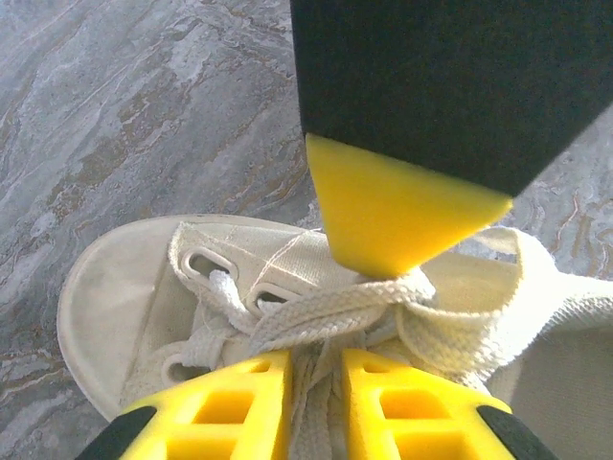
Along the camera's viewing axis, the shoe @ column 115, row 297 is 13.8 cm out.
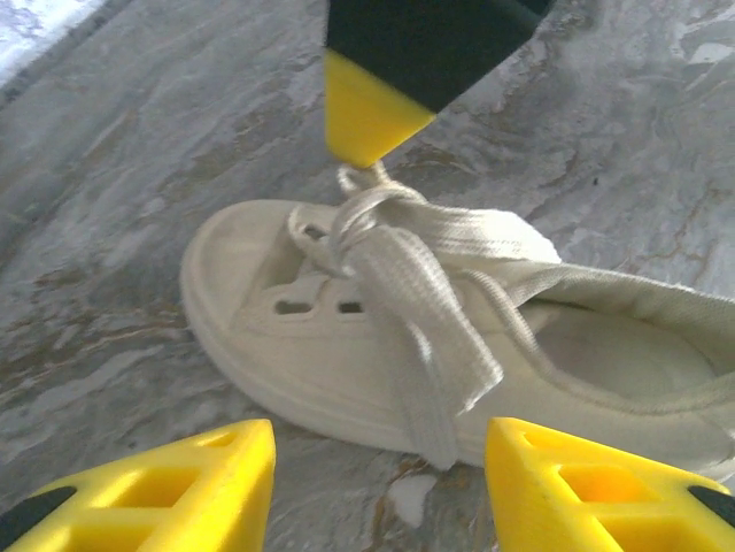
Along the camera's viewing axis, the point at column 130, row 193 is 30.0 cm out.
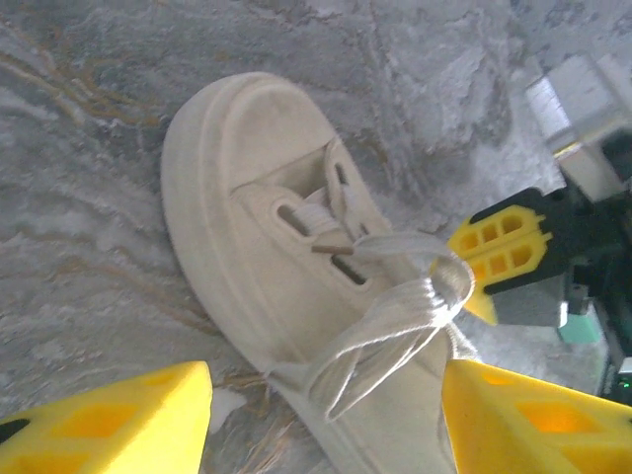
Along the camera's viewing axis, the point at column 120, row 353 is 16.2 cm out.
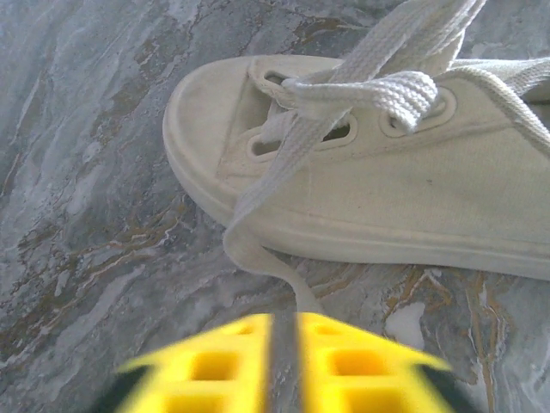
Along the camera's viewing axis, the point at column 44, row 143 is 25.8 cm out.
